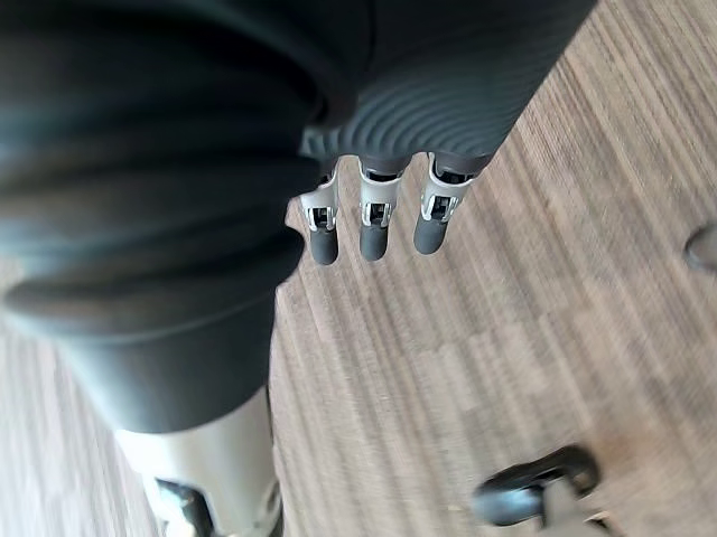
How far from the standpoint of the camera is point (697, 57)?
0.47 meters

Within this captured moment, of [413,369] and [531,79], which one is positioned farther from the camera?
[413,369]

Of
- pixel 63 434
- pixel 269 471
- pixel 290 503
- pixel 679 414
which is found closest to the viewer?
pixel 269 471

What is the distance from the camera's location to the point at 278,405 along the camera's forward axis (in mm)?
735

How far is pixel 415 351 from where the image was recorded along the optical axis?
2.037 ft

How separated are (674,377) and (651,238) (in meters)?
0.20

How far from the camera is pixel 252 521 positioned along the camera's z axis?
0.08 m

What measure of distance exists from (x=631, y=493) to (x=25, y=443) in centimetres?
165.8

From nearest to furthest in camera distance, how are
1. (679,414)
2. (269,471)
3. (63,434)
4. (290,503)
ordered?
(269,471) < (679,414) < (290,503) < (63,434)

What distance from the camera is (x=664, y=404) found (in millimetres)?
484

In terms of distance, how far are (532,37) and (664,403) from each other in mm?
633

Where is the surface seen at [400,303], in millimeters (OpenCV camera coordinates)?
(95, 38, 634)

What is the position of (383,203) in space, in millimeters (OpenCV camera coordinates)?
(17, -40, 169)

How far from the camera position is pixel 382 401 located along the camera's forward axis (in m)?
0.64

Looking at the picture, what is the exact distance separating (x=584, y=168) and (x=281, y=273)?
24.60 inches

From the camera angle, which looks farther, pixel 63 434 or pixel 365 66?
pixel 63 434

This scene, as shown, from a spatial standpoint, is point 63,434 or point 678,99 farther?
point 63,434

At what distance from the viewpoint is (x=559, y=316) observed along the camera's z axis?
1.764ft

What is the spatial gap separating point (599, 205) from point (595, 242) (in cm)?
5.7

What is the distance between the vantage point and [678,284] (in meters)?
0.48

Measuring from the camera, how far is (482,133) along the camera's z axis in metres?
0.09

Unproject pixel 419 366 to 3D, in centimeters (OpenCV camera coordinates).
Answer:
(12.7, 15.1, 61.6)

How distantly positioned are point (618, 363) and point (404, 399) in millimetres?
336
